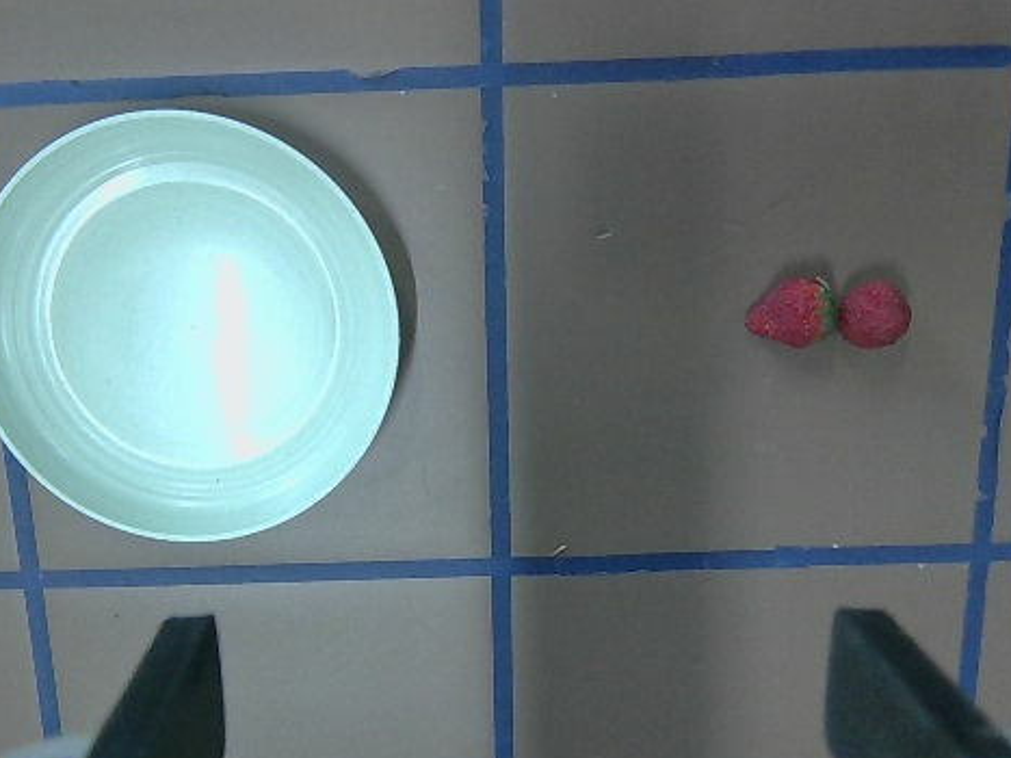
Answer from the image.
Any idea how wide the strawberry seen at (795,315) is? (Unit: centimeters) About 4 centimeters across.
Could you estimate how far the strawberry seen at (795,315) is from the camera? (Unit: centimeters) Depth: 45 centimeters.
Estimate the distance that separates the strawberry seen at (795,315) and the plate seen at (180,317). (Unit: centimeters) Somewhere around 28 centimeters.
